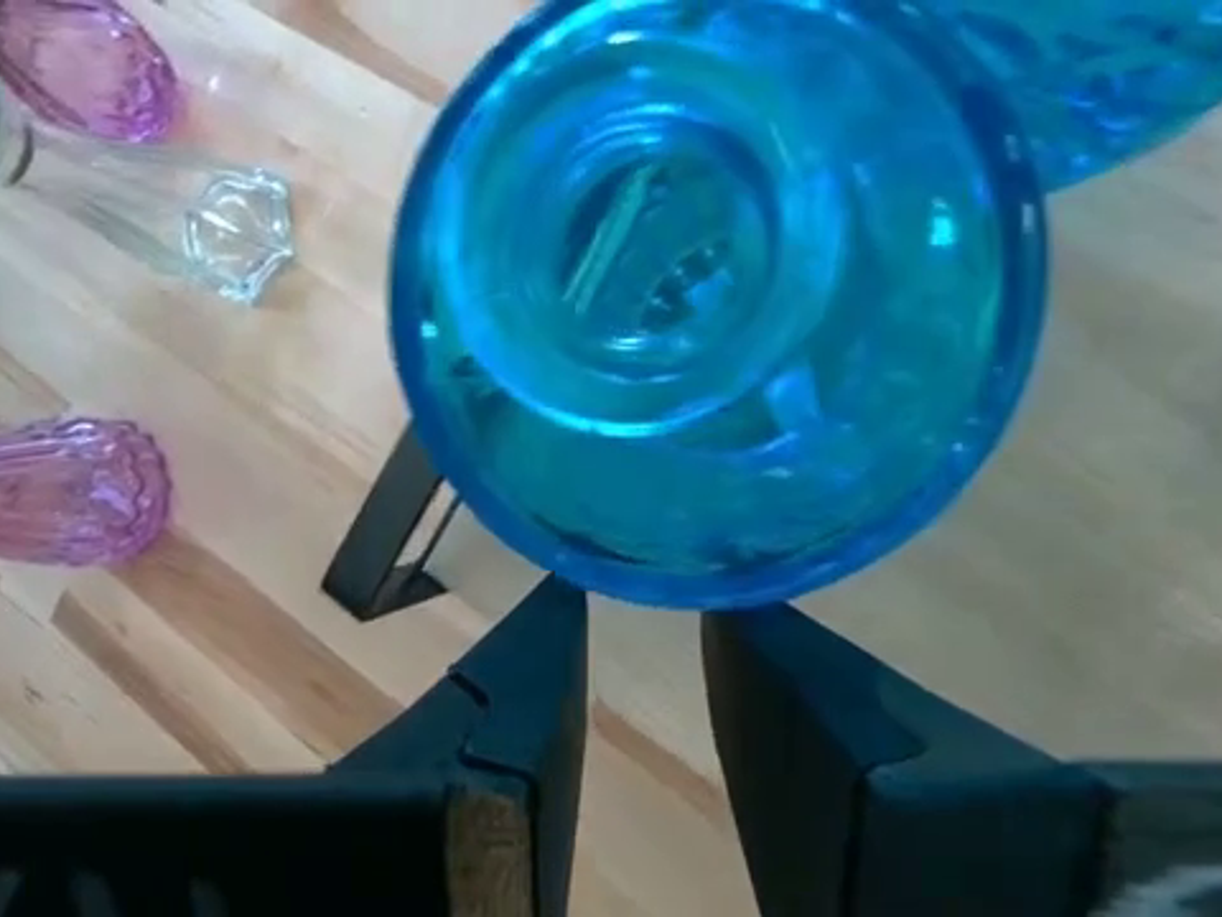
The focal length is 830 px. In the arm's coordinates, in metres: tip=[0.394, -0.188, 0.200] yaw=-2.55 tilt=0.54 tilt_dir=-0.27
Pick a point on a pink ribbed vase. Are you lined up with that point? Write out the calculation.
Pink ribbed vase: pixel (42, 495)
Where the gripper would land: (806, 535)
Error right in the picture ~ -0.299 m
Error up in the picture ~ 0.012 m
Picture right, in the arm's axes = (cos(yaw), sin(yaw)) = (cos(-2.55), sin(-2.55)) = (-0.830, -0.558)
Picture up, in the arm's axes = (-sin(yaw), cos(yaw)) = (0.558, -0.830)
Move = error right * picture right + error up * picture up = -0.299 * (-0.830, -0.558) + 0.012 * (0.558, -0.830) = (0.255, 0.157) m
Target = tip + move = (0.394, -0.188) + (0.255, 0.157) = (0.649, -0.031) m
Distance to move = sqrt(0.255**2 + 0.157**2) = 0.299 m
Lined up (within 0.02 m)? 0.299 >= 0.02, so no
